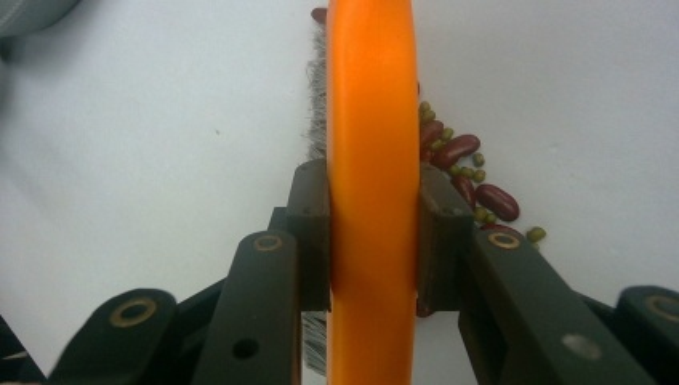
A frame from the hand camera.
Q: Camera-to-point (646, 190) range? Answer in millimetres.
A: 106 mm
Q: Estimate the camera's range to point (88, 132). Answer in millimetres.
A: 216 mm
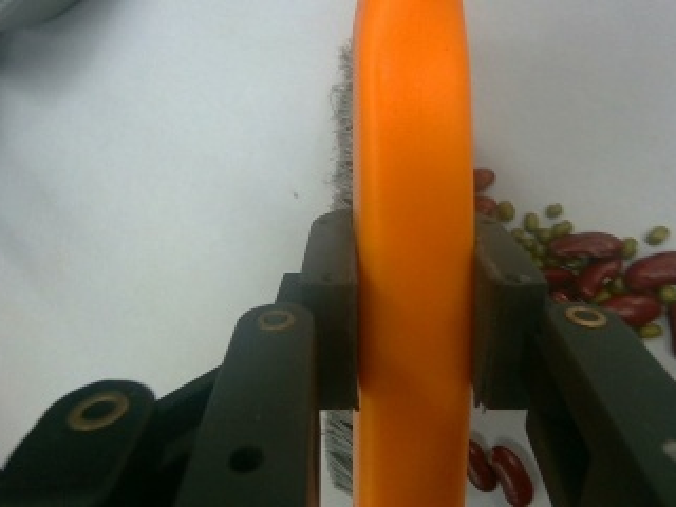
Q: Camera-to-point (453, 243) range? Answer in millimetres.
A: 74 mm
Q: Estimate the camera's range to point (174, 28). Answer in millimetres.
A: 189 mm
